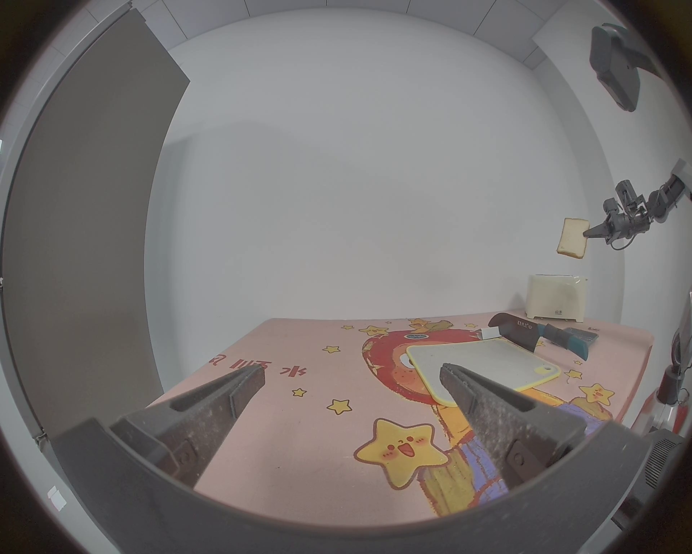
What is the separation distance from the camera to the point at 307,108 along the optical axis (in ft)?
1.97

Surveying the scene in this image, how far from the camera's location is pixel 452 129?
0.61 m

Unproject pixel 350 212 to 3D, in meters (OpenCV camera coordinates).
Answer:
(0.018, -0.215, 0.618)

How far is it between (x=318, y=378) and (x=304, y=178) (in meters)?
0.61

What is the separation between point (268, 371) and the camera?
0.935 ft

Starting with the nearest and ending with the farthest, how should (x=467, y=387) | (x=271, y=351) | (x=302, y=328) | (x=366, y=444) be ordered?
(x=467, y=387) < (x=366, y=444) < (x=271, y=351) < (x=302, y=328)

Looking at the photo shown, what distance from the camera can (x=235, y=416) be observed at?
2.58 inches

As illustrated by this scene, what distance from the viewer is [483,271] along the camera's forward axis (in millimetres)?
646

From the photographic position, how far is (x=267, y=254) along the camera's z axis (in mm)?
610

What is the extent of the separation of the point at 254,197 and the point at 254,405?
63.8cm

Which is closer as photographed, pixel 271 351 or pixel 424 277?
pixel 271 351

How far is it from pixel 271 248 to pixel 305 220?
0.491ft

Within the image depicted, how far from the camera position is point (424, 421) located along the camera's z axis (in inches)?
6.77

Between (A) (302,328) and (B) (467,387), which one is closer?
(B) (467,387)

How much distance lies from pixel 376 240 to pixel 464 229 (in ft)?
1.17

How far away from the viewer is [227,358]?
0.31 metres

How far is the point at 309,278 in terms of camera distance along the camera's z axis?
2.032ft

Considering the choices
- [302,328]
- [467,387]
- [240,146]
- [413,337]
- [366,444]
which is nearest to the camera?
[467,387]

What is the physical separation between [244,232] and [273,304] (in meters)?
0.27

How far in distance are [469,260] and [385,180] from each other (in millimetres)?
436

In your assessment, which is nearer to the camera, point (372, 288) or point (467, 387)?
point (467, 387)

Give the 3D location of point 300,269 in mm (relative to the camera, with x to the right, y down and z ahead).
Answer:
(-147, -23, 617)

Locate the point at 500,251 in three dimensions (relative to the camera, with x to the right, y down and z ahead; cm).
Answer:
(65.2, -10.3, 64.9)
